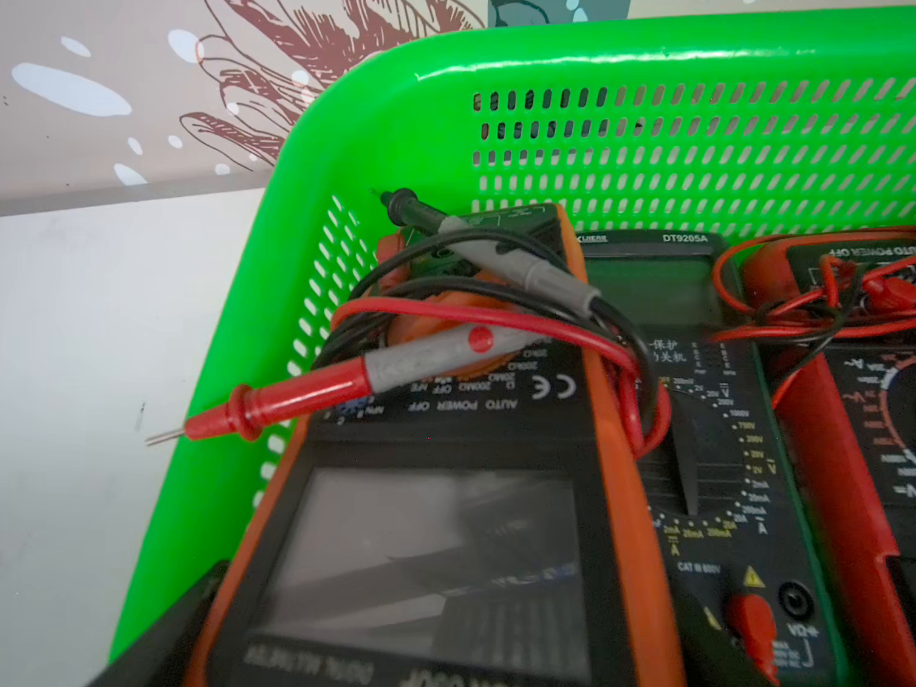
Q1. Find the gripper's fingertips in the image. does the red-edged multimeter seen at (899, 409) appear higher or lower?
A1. Higher.

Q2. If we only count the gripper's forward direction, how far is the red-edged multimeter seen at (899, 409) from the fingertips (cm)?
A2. 5.6 centimetres.

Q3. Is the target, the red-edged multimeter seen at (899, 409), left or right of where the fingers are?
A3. Right!

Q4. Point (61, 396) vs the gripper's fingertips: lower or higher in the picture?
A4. Higher.

